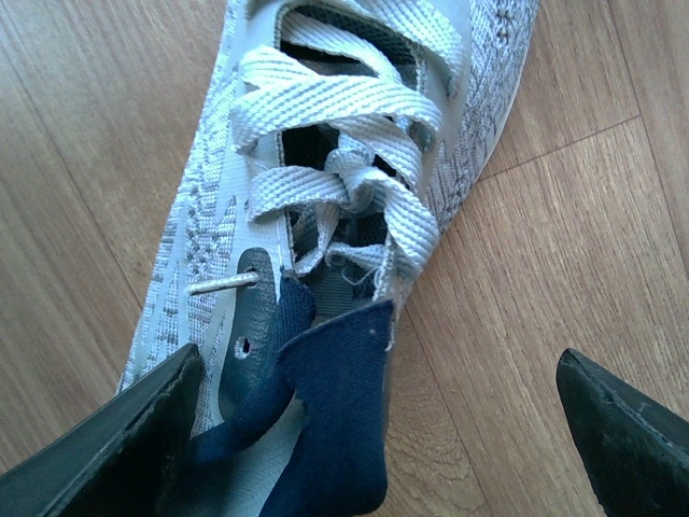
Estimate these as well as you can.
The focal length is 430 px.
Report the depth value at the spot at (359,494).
0.069 m

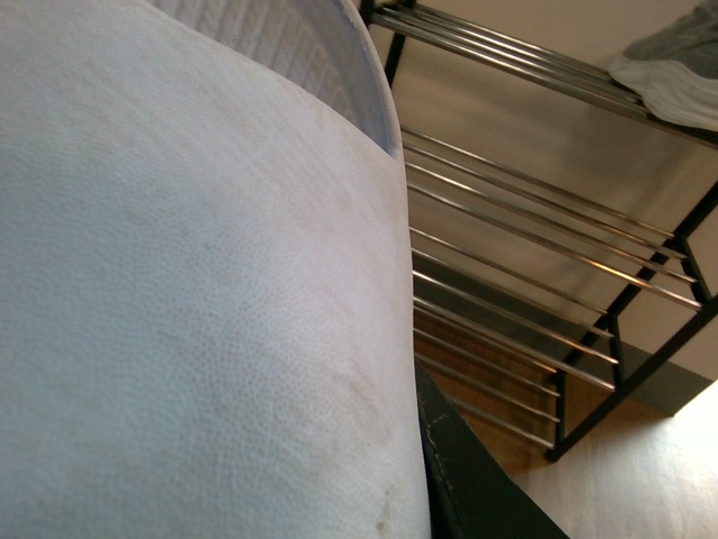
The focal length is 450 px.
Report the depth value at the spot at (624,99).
0.457 m

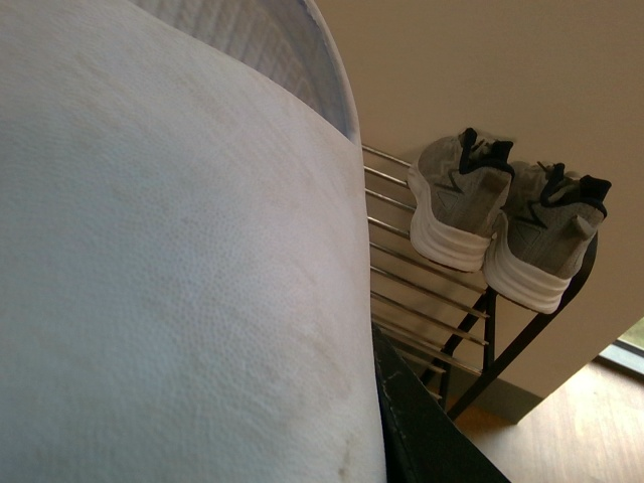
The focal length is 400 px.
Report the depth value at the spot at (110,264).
0.061 m

